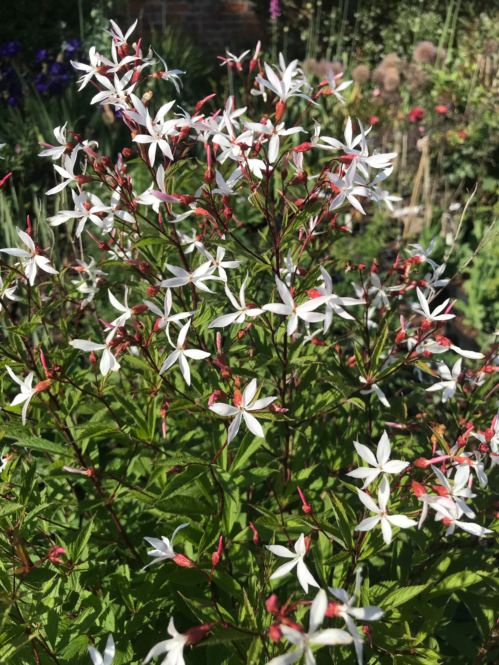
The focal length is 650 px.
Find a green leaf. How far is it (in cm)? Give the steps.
Pixel: (454, 583)
Edge pixels: (424, 594), (486, 572)
Span in the image = √((486 - 424)² + (594 - 572)²) = 66 px
Actual span ≈ 4.1 cm
Depth = focal length × actual span / span in the image = 650 × 4.1 / 66 = 40.4 cm
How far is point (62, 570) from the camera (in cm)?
38.8
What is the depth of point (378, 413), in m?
0.515
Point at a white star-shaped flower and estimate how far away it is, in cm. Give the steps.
Pixel: (293, 562)
Edge pixels: (281, 545), (324, 610)
Span in the image = √((324 - 281)² + (610 - 545)²) = 78 px
Actual span ≈ 4.0 cm
Depth = focal length × actual span / span in the image = 650 × 4.0 / 78 = 33.3 cm
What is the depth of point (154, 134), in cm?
39.7
